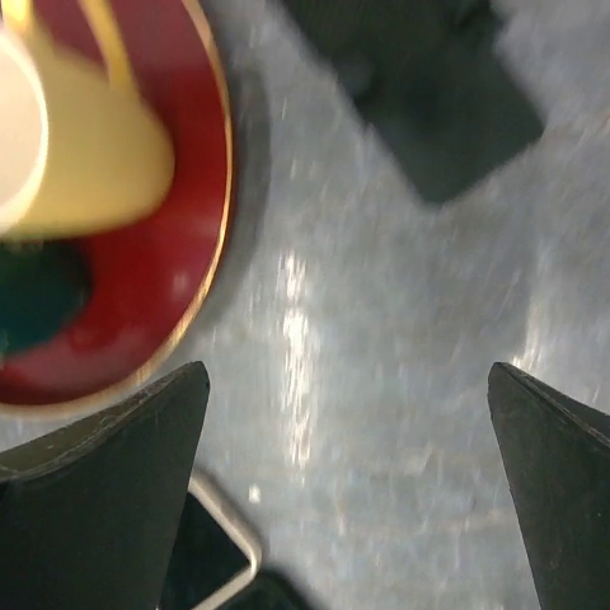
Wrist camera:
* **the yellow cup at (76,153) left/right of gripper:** Left
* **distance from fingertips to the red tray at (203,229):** 6.6 in
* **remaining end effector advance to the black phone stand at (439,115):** 5.9 in
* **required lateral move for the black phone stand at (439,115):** Right
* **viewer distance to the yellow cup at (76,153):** 7.7 in
